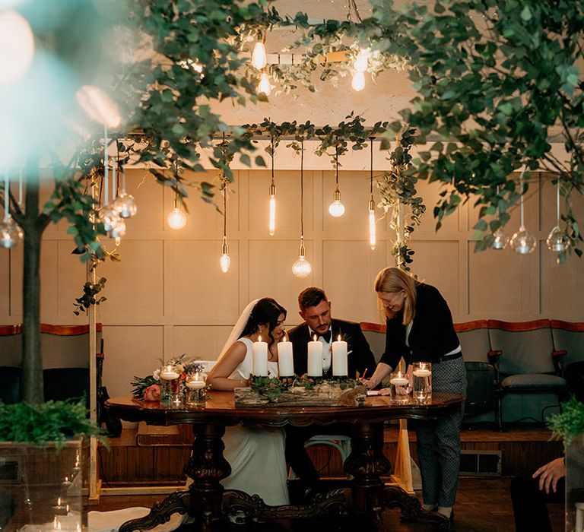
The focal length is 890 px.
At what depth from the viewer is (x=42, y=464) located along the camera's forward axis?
2904 millimetres

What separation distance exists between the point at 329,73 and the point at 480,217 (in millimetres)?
3019

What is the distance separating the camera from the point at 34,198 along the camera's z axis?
3006mm

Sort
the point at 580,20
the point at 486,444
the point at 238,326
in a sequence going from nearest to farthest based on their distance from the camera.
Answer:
the point at 580,20, the point at 238,326, the point at 486,444

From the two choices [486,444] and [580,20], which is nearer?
[580,20]

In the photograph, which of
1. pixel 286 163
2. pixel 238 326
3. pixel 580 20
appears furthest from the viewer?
pixel 286 163

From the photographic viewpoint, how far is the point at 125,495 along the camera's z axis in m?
6.34

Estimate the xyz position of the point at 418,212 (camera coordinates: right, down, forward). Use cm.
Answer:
(86, -36, 605)

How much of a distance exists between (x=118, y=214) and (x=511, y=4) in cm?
133

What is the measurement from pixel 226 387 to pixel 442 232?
418 cm

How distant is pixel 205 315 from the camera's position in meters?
8.74

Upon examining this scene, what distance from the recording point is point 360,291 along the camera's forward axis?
29.2ft

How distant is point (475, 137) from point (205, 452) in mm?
2889

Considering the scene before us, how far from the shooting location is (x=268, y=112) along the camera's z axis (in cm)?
650

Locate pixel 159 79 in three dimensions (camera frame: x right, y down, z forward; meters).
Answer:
(-0.42, -0.59, 2.80)

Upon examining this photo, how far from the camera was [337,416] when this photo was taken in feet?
15.4

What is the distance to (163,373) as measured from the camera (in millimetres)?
4875

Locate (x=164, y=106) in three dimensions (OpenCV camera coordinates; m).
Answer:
(-0.39, -0.49, 2.74)

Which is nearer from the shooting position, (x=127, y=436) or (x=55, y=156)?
(x=55, y=156)

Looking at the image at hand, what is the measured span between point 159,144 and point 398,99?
370cm

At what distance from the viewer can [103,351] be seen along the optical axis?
8.52m

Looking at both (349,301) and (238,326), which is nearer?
(238,326)

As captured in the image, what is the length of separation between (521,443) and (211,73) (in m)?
5.17
